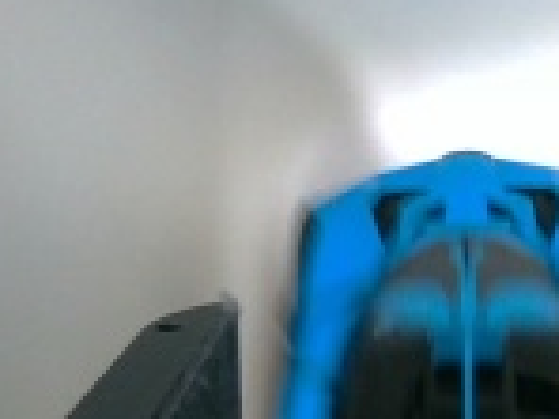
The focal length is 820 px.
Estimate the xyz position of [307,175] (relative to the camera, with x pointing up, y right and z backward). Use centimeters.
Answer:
(0.8, 0.8, -21.1)

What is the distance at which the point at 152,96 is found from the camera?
0.229 meters

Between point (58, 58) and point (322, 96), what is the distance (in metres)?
0.076

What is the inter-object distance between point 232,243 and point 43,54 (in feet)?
0.260

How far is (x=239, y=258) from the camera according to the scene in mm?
209

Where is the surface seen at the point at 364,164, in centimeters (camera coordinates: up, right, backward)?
(1.1, 2.2, -20.7)

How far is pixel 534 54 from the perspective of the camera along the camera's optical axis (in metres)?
0.203

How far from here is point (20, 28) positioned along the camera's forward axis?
24.7 cm

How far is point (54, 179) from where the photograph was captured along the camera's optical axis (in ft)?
0.756

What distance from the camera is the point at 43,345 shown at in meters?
0.217

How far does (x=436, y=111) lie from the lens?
0.677 feet

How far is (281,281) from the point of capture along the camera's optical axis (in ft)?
0.670

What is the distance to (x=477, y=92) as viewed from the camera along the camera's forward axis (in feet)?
0.673

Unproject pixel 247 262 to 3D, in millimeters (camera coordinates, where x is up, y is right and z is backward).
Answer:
(-14, -7, -208)
